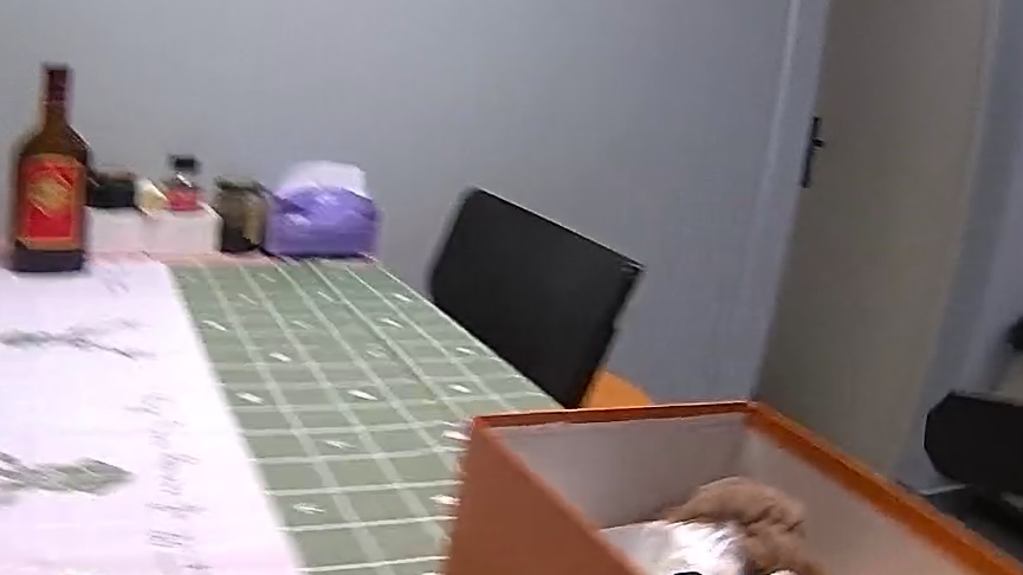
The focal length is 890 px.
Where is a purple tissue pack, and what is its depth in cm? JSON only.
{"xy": [323, 207], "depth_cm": 119.8}
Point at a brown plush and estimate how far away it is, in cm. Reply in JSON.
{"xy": [745, 506], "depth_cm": 43.7}
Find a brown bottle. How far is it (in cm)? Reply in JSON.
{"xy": [51, 175], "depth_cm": 96.5}
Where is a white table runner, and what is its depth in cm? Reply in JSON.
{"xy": [47, 459], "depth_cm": 59.2}
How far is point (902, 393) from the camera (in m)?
2.355
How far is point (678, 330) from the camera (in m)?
1.607
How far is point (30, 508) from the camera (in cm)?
52.9
